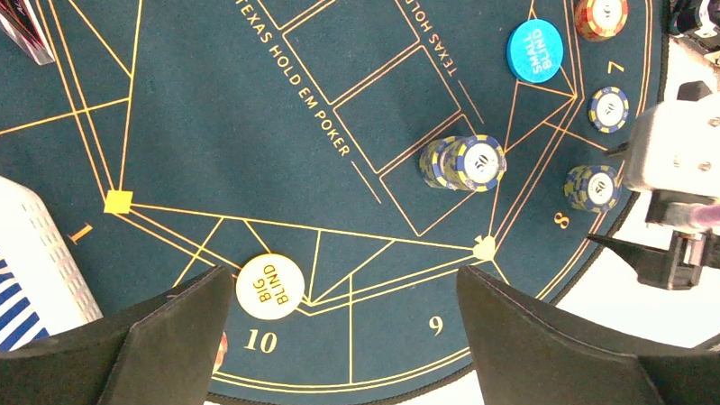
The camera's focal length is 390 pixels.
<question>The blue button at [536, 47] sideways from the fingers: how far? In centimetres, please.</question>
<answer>right: 15.4 cm</answer>
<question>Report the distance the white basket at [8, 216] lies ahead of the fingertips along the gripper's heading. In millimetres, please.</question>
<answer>29 mm</answer>
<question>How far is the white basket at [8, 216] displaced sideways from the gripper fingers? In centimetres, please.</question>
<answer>left: 15.0 cm</answer>
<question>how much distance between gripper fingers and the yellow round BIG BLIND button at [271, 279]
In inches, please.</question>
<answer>6.1 in</answer>
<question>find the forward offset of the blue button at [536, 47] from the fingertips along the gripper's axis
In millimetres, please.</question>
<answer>231 mm</answer>
